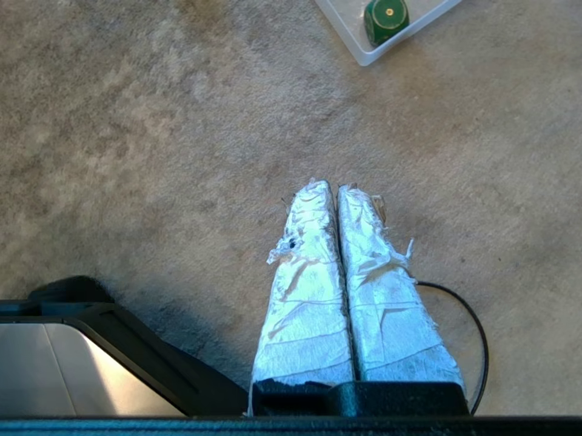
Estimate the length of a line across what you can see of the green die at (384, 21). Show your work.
Real span ≈ 5.7 cm
Opposite edges: (365, 24), (409, 18)
Span in pixels = √((409 − 365)² + (24 − 18)²) = 44 px
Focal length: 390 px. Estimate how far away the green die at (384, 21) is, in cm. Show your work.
Distance from the camera = focal length × real span ÷ span in pixels = 390 × 5.7 ÷ 44 = 50.5 cm
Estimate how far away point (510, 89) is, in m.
0.554
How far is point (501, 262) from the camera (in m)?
0.559
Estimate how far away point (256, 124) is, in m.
0.568
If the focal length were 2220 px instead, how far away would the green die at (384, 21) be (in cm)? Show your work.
Distance from the camera = focal length × real span ÷ span in pixels = 2220 × 5.7 ÷ 44 = 287.6 cm
